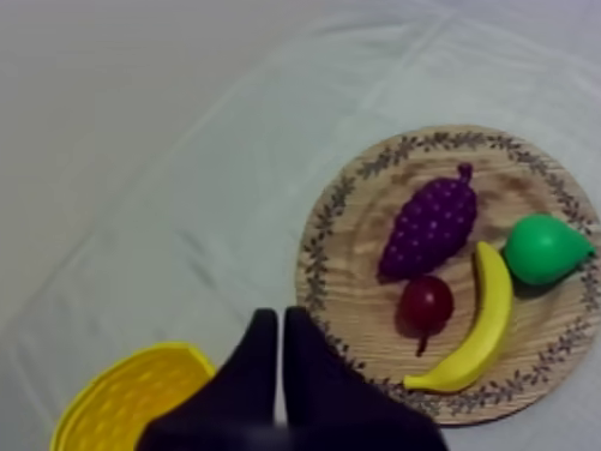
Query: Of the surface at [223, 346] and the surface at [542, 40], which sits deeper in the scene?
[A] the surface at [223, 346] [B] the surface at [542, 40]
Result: B
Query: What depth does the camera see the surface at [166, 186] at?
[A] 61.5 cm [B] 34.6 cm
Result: A
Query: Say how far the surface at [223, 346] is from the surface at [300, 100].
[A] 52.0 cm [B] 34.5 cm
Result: B
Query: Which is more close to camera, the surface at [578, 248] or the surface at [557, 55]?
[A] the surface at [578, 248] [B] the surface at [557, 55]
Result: A
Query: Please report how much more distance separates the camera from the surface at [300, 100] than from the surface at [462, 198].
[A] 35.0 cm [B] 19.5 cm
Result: B
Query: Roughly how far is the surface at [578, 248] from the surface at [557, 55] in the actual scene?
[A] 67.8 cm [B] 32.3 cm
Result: B
